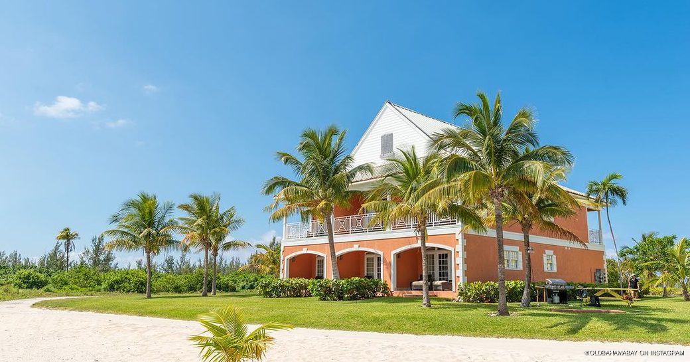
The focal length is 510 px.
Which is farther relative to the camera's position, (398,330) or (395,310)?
(395,310)

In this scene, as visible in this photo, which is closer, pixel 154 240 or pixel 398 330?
pixel 398 330

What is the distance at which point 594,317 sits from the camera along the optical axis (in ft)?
44.3

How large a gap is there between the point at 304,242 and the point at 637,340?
58.6 feet

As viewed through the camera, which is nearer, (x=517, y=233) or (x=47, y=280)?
(x=517, y=233)

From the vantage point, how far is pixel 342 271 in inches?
1026

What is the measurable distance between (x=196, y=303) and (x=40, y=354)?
35.1 feet

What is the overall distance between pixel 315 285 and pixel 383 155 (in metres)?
8.00

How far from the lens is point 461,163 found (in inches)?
562

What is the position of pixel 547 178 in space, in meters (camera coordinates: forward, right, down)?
(14.58, 5.78, -0.08)

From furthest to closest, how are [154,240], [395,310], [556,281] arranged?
1. [154,240]
2. [556,281]
3. [395,310]

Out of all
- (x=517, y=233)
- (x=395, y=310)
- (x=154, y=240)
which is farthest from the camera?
(x=154, y=240)

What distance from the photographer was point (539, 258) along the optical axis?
24.9 meters

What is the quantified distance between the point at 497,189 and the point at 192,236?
18376 millimetres

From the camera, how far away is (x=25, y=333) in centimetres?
1409

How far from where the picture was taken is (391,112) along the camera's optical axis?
87.8 ft

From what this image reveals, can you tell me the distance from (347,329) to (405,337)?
2044mm

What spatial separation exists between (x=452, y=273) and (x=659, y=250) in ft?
54.8

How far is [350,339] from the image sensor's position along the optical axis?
38.8 ft

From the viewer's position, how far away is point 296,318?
1532 centimetres

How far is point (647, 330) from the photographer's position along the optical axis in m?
11.8

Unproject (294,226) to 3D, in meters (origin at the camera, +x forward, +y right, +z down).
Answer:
(27.28, -2.68, 2.41)

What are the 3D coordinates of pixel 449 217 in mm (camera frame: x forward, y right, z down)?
(20141, 4128, 1441)
